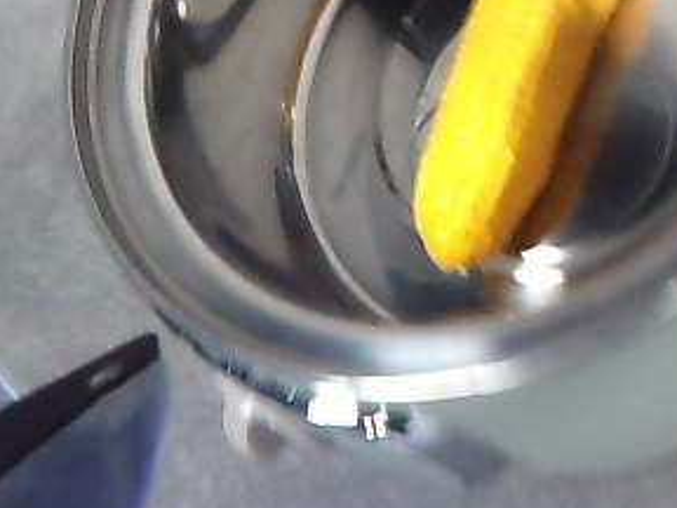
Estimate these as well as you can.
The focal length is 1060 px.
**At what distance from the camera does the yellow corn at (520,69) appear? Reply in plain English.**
The yellow corn at (520,69) is at a depth of 30.3 centimetres.

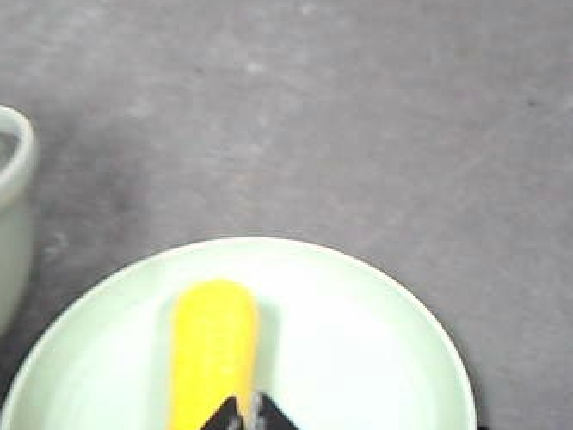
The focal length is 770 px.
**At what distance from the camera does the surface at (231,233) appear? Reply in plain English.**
The surface at (231,233) is at a depth of 43.9 centimetres.

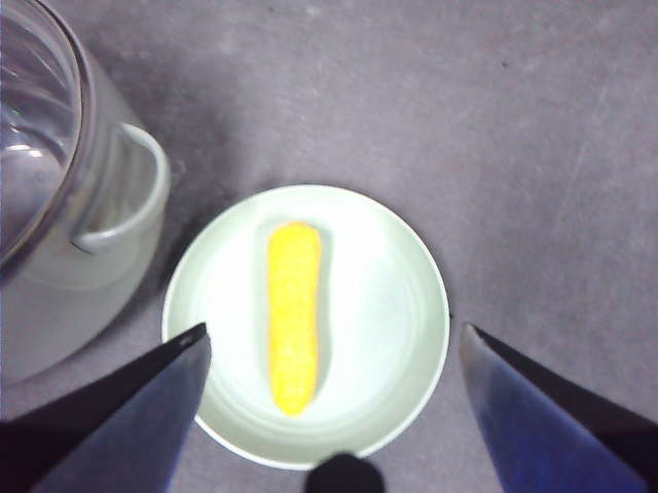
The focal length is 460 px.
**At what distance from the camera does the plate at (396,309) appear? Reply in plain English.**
The plate at (396,309) is at a depth of 35.1 centimetres.

